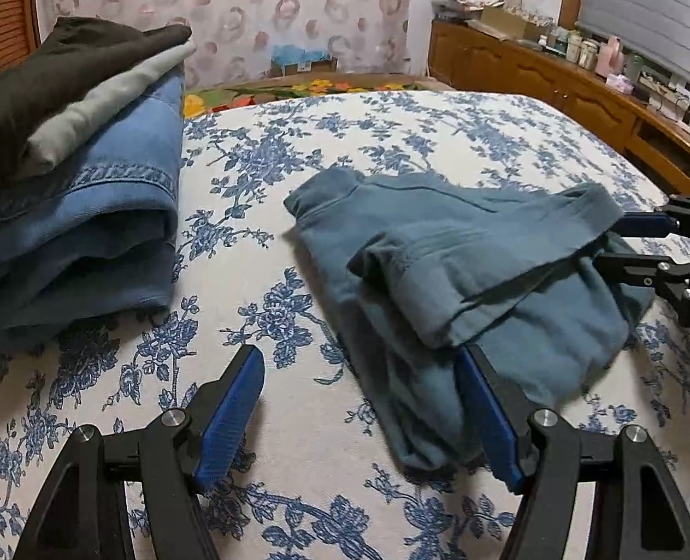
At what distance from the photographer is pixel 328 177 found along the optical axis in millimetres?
176

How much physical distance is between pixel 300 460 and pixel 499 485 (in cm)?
8.0

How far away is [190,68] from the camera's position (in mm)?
1486

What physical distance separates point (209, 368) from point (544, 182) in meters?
0.288

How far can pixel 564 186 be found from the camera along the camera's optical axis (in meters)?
0.248

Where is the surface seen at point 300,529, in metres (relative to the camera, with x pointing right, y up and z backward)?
(-0.017, -0.090, -0.097)

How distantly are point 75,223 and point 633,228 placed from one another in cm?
28.3

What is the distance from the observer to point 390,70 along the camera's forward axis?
1827mm

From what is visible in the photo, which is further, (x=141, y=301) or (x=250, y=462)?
(x=141, y=301)

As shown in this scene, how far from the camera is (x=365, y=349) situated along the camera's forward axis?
13.8cm

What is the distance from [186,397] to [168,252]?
2.98 inches

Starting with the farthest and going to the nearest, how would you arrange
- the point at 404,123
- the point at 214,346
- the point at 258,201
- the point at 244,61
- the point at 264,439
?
the point at 244,61 > the point at 404,123 > the point at 258,201 > the point at 214,346 > the point at 264,439

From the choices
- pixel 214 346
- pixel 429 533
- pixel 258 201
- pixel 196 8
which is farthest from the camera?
pixel 196 8

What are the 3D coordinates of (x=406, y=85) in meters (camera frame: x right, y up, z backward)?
(0.240, 0.774, -1.174)

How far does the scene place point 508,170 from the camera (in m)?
0.257

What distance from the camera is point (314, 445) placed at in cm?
12.0

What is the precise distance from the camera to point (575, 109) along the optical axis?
1053 millimetres

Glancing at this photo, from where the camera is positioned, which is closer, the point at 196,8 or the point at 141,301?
the point at 141,301

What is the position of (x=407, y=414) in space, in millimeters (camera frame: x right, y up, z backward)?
(22, -49, -116)

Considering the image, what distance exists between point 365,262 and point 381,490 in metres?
0.088

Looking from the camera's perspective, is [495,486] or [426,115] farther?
[426,115]

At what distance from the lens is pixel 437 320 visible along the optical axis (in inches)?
4.21

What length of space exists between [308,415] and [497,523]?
89mm
